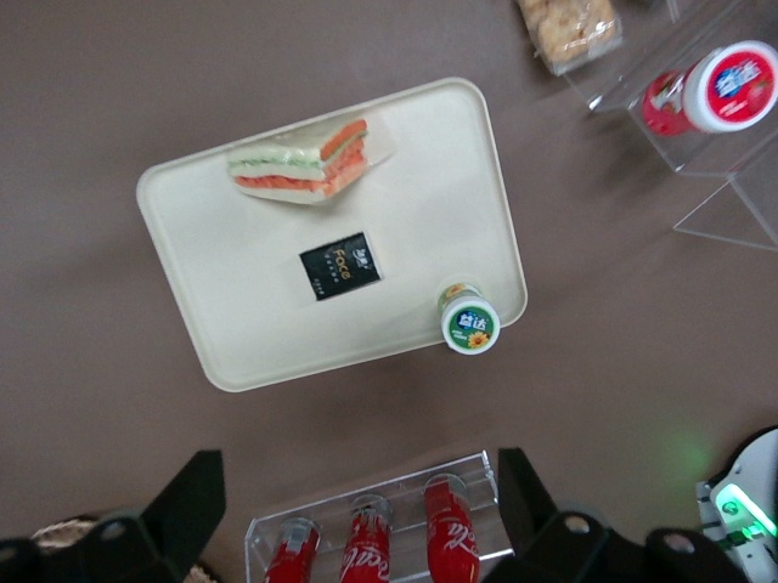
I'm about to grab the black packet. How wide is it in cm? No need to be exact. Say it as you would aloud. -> seven centimetres
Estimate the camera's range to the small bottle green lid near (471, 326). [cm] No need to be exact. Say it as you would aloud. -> forty-five centimetres
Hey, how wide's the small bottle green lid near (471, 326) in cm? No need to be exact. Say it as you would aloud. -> five centimetres
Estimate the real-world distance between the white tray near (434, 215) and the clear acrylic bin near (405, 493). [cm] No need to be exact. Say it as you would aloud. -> thirty-four centimetres
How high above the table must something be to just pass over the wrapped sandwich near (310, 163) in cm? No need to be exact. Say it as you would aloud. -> eleven centimetres
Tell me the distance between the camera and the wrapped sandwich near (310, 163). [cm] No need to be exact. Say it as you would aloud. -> forty centimetres
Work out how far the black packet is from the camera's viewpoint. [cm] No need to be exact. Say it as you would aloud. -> forty-nine centimetres
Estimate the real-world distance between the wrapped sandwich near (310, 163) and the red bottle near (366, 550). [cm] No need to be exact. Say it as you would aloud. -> thirty-nine centimetres
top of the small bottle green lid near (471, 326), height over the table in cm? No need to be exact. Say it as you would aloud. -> nine centimetres
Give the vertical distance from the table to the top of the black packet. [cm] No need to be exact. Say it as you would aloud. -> three centimetres
